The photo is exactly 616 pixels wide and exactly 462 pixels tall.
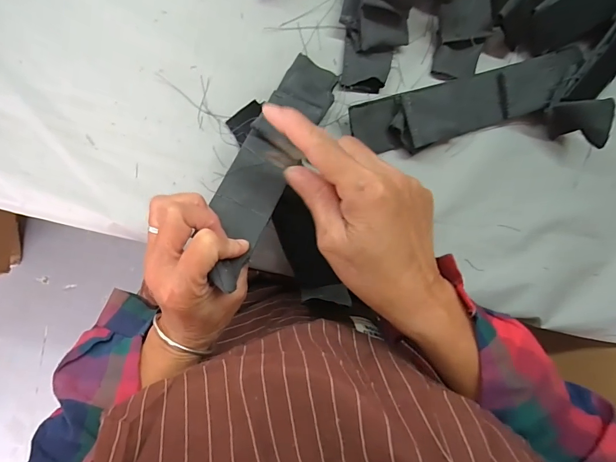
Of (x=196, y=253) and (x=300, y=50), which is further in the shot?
(x=300, y=50)

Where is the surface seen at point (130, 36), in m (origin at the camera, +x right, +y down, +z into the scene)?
(-0.157, -0.169, 0.316)

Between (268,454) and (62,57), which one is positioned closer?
(268,454)

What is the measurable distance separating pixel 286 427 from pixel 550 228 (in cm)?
35.4

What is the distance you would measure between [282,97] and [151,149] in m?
0.126

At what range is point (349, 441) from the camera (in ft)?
0.524

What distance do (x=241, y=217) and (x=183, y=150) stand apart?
0.105 metres

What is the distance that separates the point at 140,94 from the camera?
12.62 inches

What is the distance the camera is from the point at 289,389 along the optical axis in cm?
17.8

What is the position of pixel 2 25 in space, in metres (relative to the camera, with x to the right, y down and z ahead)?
(-0.258, -0.172, 0.295)

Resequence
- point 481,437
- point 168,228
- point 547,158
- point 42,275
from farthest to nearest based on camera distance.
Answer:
point 42,275 → point 547,158 → point 168,228 → point 481,437

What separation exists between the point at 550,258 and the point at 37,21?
20.63 inches

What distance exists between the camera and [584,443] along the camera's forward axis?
9.65 inches

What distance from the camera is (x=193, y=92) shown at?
1.074ft

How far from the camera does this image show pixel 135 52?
0.318m

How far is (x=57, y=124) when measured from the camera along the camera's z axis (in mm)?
304

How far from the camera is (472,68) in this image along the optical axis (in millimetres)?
368

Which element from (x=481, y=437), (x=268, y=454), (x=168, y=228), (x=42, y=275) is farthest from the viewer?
(x=42, y=275)

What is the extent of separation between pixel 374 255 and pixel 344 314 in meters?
0.149

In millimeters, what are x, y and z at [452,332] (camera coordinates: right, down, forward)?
(89, 64, 229)

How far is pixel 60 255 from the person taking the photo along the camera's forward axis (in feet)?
3.254

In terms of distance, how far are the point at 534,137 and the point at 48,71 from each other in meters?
0.456

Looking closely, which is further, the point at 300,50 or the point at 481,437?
the point at 300,50
